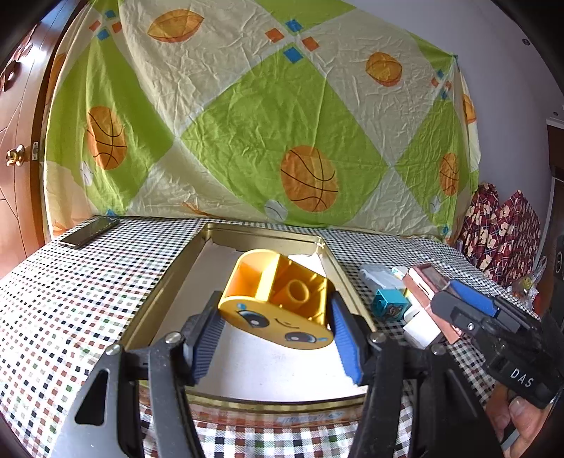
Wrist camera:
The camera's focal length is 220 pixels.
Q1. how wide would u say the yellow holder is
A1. Around 5.1 cm.

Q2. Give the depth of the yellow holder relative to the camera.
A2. Around 9.2 cm.

